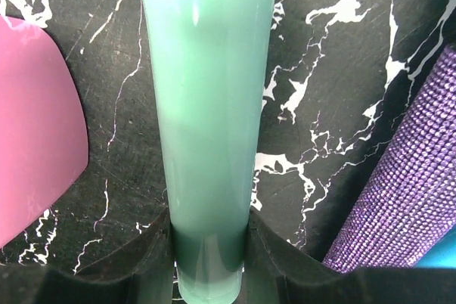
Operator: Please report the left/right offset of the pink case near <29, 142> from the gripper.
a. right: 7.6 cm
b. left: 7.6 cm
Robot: b. left: 7.6 cm
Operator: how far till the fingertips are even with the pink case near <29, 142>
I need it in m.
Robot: 0.008 m
